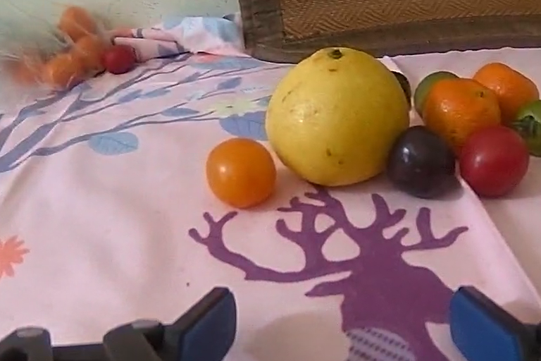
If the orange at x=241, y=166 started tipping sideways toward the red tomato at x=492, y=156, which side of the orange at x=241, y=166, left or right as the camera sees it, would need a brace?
right
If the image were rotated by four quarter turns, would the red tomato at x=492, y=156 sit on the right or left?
right
